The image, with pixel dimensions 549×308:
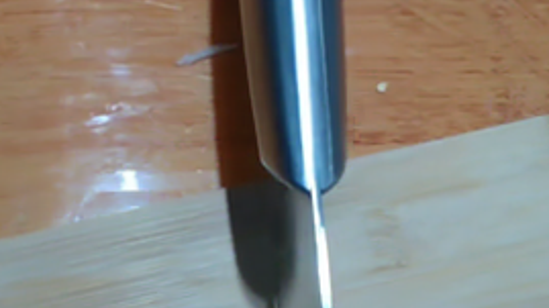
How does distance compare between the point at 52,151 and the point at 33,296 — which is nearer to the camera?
the point at 33,296

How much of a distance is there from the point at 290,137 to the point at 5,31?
0.158 metres

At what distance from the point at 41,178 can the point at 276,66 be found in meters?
0.134

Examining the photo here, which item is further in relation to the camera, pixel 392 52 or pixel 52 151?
pixel 392 52

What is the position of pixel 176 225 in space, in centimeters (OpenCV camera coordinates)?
(-3.0, 2.2, 28.1)

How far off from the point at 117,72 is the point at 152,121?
0.021 meters

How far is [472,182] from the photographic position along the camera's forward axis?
29.3cm

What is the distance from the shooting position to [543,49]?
328 mm

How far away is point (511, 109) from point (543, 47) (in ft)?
0.082

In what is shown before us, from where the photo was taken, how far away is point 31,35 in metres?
0.310

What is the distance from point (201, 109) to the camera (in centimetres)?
30.9

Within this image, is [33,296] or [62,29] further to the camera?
[62,29]

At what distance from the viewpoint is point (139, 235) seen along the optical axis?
0.279 m

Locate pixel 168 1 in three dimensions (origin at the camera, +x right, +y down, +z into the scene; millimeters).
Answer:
(-37, -53, 319)

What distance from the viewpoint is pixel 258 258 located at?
281 millimetres

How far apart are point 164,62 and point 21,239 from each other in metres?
0.080

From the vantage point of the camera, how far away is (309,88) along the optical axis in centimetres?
18.9

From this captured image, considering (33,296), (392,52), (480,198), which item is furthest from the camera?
(392,52)

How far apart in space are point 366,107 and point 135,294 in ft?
0.332

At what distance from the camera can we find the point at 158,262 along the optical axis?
277 millimetres

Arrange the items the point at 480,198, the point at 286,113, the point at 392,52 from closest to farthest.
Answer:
1. the point at 286,113
2. the point at 480,198
3. the point at 392,52

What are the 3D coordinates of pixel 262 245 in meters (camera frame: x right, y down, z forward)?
(-0.004, 0.028, 0.282)

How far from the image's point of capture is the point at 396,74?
320 millimetres
